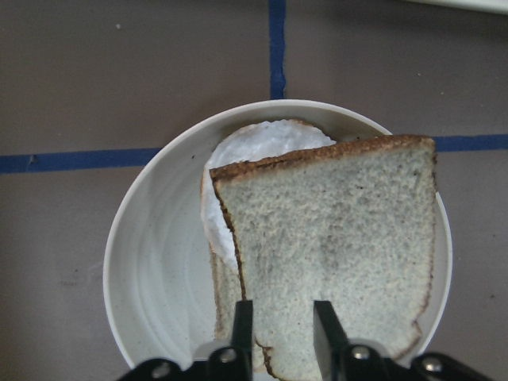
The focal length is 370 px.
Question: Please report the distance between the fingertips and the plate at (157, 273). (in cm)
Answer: Around 8.9 cm.

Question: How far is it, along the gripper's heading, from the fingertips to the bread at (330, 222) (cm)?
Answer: Around 2.8 cm.

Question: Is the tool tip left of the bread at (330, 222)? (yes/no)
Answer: Yes.

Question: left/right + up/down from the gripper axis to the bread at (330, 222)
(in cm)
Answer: Right by 2.5 cm; up by 3.9 cm.

